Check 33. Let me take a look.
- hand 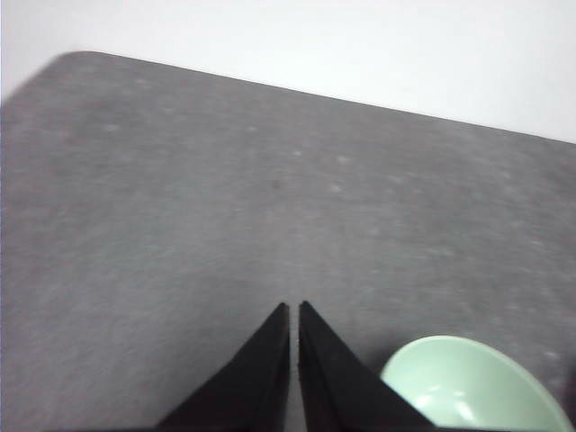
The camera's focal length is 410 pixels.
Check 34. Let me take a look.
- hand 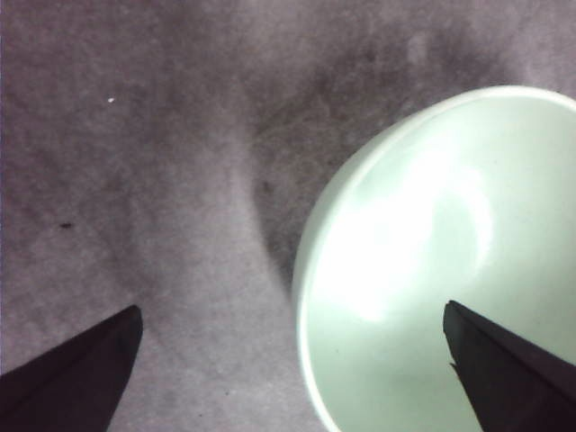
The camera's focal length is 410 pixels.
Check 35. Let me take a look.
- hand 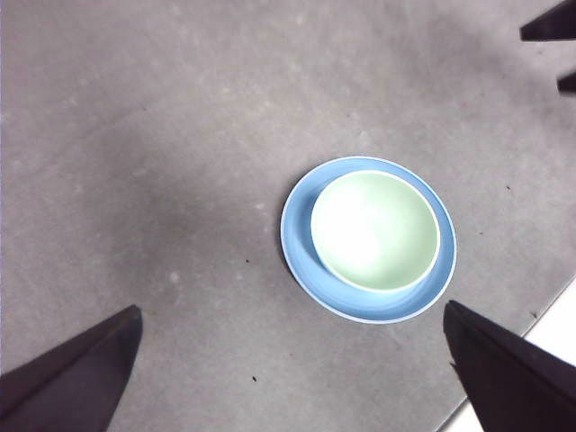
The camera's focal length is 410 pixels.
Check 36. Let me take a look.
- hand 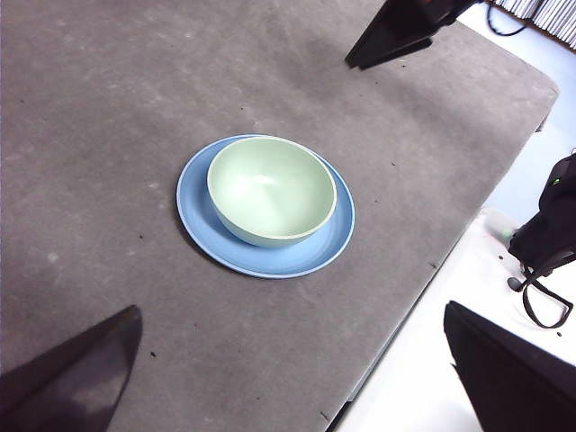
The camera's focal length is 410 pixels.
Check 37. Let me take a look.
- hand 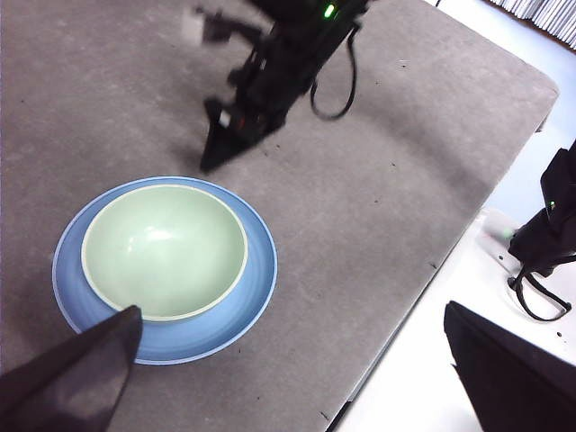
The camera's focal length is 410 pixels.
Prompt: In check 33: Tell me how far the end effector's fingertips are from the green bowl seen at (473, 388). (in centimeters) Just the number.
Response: 25.8

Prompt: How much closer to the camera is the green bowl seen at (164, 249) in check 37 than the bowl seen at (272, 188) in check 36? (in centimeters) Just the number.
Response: 12.1

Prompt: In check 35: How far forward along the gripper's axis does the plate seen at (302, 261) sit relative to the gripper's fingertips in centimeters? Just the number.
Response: 30.5

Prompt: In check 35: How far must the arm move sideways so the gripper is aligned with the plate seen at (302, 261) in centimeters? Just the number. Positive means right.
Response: 0.7

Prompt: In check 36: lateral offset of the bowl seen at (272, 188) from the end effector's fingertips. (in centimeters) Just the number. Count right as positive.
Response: -2.8

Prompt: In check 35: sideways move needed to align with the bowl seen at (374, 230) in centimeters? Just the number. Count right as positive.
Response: 9.4

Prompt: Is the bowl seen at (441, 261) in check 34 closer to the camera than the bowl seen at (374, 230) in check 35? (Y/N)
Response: Y

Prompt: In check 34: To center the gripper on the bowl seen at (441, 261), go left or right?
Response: right

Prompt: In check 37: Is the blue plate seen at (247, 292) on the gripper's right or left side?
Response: left

